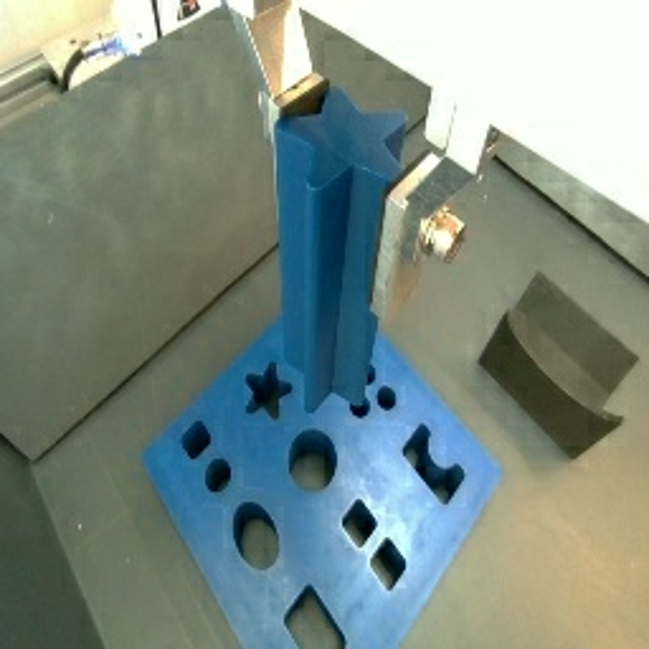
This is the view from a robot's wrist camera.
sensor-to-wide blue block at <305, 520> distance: 13 in
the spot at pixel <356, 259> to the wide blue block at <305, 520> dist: 9 in
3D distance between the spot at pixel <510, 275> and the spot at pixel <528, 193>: 5 in
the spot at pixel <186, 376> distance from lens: 17 in
